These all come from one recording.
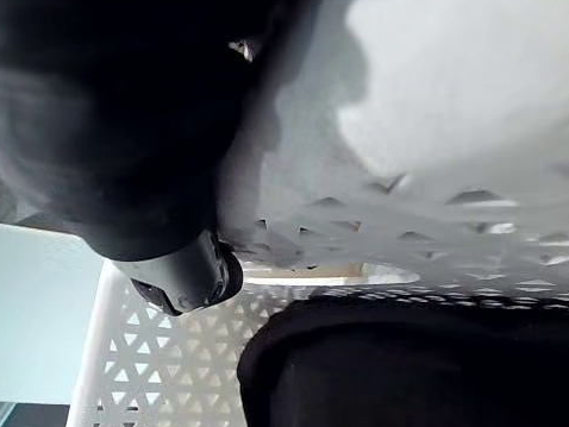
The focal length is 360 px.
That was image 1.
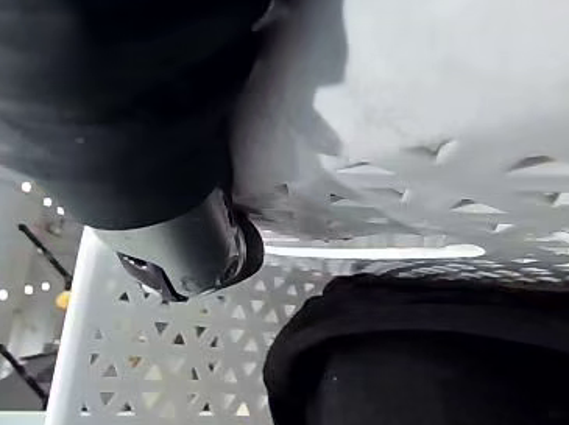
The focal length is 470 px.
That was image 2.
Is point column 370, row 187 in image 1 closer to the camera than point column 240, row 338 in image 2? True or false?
true
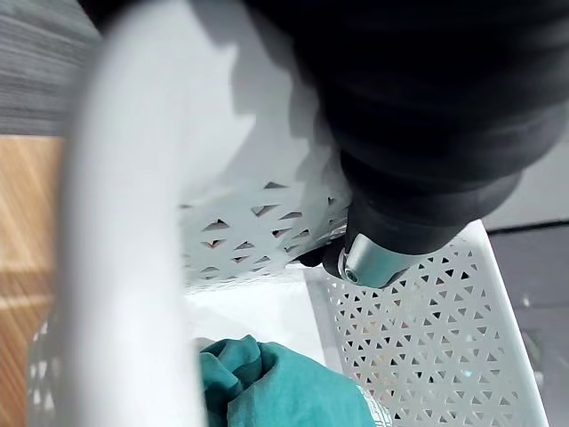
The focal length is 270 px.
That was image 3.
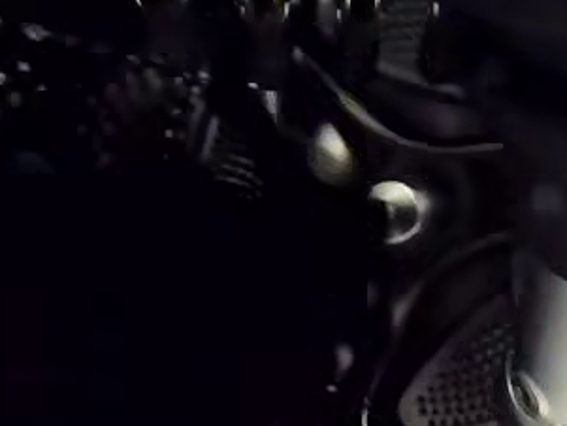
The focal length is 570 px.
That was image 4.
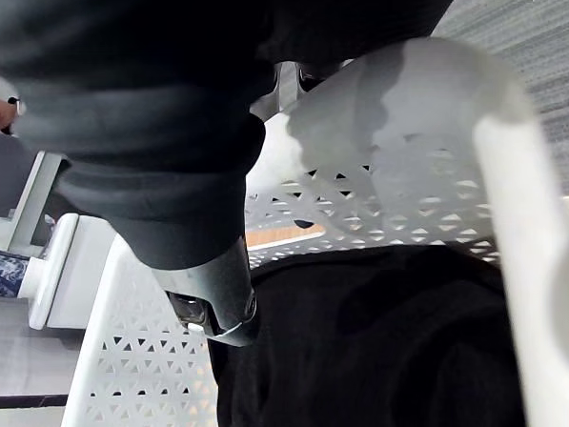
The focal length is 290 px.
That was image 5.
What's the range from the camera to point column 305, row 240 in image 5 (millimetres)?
187 mm
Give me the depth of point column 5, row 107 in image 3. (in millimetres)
552 mm
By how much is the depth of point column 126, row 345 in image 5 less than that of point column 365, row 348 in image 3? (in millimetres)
59 mm
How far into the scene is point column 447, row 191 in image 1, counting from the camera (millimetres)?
60 mm
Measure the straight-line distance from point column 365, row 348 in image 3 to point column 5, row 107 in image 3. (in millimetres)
812 mm
